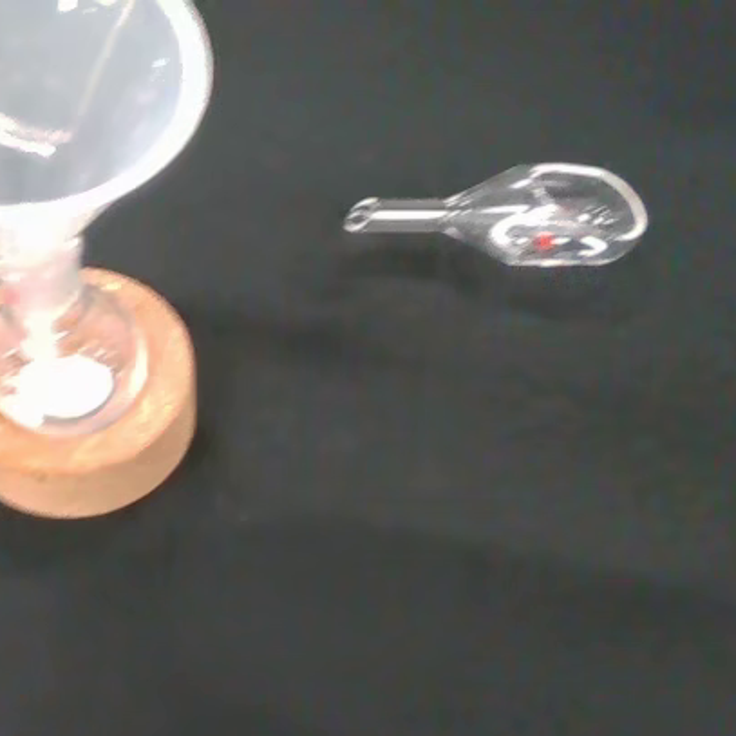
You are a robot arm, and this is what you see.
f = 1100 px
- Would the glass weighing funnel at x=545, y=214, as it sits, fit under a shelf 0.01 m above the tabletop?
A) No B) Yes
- A
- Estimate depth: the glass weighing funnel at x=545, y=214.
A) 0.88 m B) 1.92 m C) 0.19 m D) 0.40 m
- D
